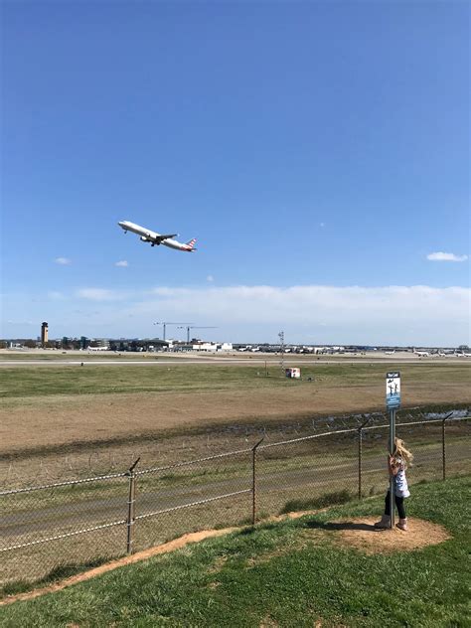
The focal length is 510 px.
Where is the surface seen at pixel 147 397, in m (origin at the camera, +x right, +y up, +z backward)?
(-7.46, -7.12, -43.31)

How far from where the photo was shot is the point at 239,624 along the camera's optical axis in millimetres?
6367

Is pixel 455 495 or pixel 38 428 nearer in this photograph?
pixel 455 495

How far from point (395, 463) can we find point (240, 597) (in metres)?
4.51

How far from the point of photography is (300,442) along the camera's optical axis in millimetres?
25734

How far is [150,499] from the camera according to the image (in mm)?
15594

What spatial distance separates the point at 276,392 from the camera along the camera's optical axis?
5006cm

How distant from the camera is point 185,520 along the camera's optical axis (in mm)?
14039

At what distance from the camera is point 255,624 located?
636 cm

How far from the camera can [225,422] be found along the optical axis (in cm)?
3241

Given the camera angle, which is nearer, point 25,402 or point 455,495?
point 455,495

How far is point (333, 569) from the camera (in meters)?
7.90

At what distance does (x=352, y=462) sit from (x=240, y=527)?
9.68 meters

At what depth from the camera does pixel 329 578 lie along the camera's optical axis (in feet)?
24.8

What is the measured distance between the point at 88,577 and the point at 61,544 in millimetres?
3501

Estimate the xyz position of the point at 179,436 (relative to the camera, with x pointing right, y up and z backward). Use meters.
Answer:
(-3.00, -6.56, -27.28)

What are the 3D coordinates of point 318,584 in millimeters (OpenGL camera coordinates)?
(1199, -3914, -7379)

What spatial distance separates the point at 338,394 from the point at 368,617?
43367mm

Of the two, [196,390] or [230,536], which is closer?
[230,536]

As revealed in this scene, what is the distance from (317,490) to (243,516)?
136 inches

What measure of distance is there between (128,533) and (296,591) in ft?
15.8

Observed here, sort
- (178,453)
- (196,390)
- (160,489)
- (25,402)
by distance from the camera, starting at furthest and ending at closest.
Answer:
(196,390), (25,402), (178,453), (160,489)

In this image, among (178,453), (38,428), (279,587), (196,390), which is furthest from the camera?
(196,390)
